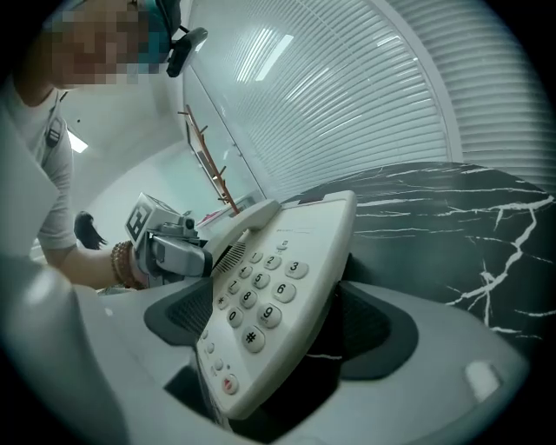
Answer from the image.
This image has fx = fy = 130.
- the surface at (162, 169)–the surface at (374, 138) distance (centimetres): 349.4
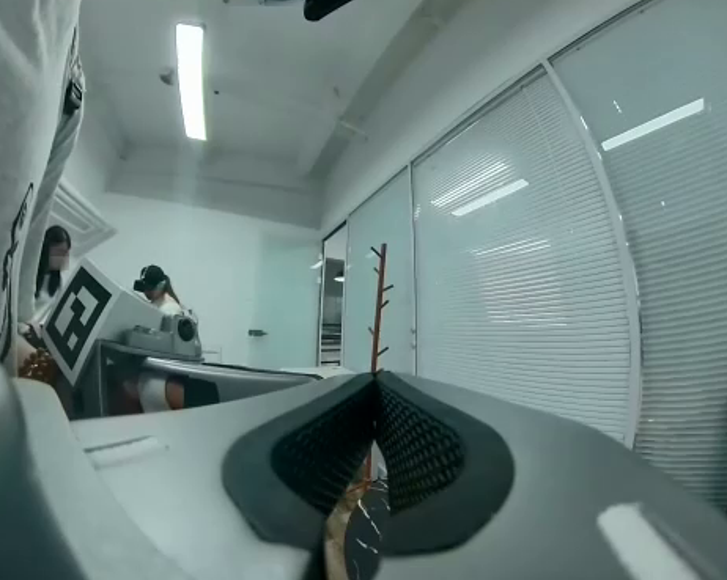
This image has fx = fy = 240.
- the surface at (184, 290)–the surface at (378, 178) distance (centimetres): 274.8
